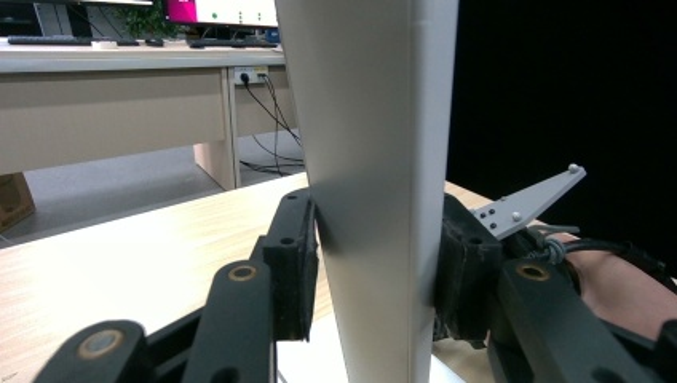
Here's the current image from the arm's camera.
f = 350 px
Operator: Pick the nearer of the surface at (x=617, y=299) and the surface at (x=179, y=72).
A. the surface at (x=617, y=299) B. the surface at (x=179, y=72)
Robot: A
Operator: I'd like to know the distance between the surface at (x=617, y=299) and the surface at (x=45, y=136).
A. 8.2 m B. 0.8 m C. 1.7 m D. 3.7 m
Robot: C
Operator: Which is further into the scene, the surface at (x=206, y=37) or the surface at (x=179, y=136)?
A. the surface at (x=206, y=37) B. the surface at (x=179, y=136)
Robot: A
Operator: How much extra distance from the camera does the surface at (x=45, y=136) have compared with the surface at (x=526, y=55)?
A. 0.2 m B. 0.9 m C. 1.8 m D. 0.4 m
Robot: A
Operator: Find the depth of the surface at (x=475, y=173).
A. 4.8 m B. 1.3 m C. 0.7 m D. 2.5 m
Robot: B
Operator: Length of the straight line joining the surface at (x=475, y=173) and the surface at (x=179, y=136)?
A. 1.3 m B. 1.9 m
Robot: A
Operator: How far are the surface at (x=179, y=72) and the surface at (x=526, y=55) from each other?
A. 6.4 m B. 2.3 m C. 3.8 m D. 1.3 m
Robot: D
